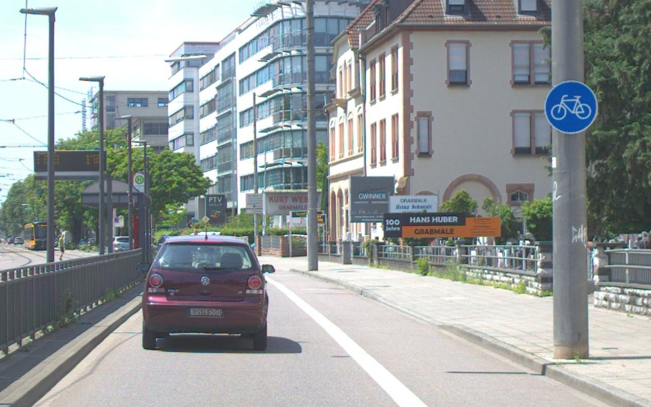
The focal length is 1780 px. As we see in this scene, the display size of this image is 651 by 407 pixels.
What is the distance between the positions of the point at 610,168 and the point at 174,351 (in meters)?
26.9

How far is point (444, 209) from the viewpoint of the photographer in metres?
75.2

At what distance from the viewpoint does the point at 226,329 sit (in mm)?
21904

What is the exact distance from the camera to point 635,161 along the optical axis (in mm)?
45160

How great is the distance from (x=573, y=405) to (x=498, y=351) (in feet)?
25.0

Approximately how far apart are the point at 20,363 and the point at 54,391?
258cm

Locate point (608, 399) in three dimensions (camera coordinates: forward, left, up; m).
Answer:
(17.11, -2.70, -1.86)

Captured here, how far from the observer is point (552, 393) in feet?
59.2

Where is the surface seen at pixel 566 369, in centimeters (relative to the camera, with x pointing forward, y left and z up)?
(1993, -269, -184)

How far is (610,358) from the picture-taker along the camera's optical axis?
69.6 ft

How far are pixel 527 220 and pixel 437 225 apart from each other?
4028 millimetres

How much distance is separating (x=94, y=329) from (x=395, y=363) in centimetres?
621

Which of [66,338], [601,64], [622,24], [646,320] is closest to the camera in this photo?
[66,338]

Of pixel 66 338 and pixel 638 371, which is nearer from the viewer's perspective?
pixel 638 371

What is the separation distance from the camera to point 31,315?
20.7m

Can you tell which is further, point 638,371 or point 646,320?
point 646,320

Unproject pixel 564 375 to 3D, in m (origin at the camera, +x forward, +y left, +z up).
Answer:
(19.51, -2.61, -1.87)

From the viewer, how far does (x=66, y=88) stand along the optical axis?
86.5ft

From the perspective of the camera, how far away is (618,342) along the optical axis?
79.1ft

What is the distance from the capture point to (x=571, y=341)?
2457cm

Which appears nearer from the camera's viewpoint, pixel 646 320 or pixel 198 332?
pixel 198 332

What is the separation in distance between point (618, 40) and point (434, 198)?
27940 mm

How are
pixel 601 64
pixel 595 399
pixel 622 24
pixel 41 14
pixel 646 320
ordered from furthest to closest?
pixel 622 24 > pixel 601 64 > pixel 646 320 > pixel 41 14 > pixel 595 399
